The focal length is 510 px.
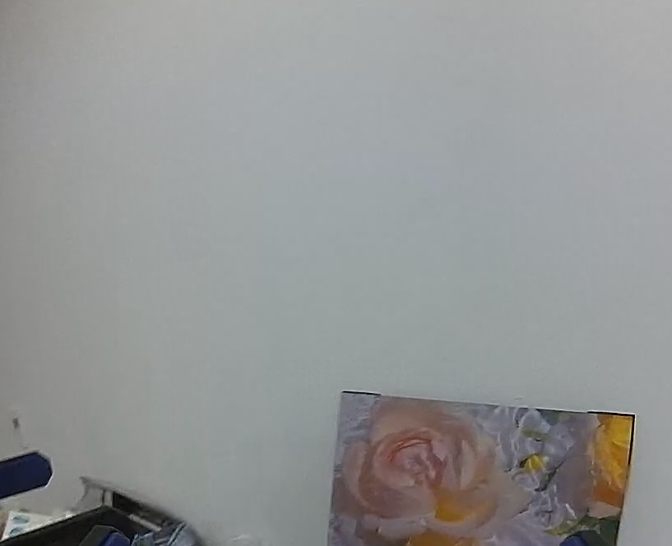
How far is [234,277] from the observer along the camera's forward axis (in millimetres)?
612

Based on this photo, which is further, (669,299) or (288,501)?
(288,501)

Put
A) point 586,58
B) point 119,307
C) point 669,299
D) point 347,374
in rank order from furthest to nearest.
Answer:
point 119,307 → point 347,374 → point 586,58 → point 669,299

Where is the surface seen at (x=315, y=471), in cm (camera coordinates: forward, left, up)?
(54.4, 2.4, -22.5)

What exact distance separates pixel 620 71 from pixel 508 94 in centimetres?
11.6

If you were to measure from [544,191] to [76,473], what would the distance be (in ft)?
2.930

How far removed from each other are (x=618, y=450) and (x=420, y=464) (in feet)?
0.619

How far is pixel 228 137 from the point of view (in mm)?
625

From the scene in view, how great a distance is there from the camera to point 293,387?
1.847 ft

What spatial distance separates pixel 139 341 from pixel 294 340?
10.98 inches

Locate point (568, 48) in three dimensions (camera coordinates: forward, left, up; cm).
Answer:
(42.6, -22.1, 23.3)

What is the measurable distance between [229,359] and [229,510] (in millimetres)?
205

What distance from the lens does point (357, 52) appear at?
0.537 m

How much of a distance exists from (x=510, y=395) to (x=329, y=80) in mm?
391

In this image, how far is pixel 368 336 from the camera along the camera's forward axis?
0.518 meters

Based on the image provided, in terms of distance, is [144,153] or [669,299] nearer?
[669,299]

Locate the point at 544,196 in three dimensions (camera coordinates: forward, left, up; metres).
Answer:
(0.436, -0.189, 0.078)

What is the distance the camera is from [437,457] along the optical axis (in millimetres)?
444

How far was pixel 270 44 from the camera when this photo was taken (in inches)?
23.44

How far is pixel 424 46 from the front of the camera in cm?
49.9

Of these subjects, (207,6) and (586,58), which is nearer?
(586,58)

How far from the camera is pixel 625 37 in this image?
15.63 inches

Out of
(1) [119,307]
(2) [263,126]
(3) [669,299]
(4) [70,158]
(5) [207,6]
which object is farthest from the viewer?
(4) [70,158]
